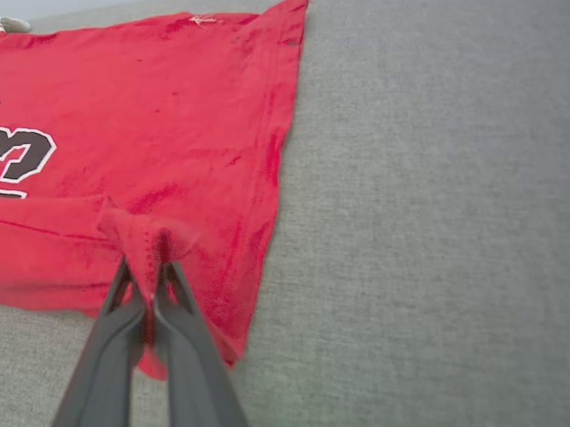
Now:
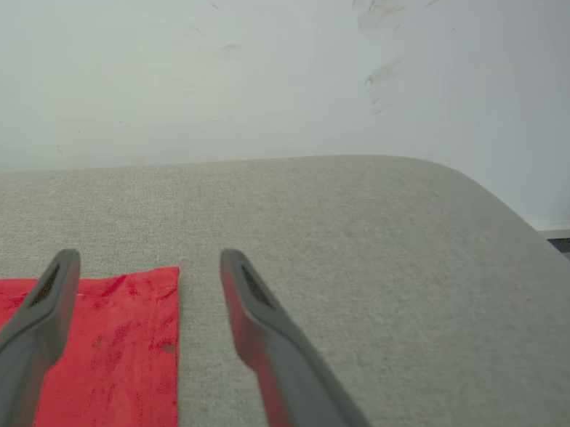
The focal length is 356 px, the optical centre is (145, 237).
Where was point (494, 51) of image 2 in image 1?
out of view
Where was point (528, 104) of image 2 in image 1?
out of view
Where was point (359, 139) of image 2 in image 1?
out of view
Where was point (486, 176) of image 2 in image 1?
out of view
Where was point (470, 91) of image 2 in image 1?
out of view
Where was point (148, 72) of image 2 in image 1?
out of view
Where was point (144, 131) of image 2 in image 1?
out of view
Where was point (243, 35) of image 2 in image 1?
out of view
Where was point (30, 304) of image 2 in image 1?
on the gripper
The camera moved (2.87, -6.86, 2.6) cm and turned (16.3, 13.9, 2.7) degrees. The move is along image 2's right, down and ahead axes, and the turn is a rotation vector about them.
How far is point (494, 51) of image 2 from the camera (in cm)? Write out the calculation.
Match in image 1: out of view, so can't triangulate
Depth by eye ≈ 43.9 cm
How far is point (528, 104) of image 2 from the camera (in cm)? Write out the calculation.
Match in image 1: out of view, so can't triangulate
Depth by eye ≈ 47.6 cm
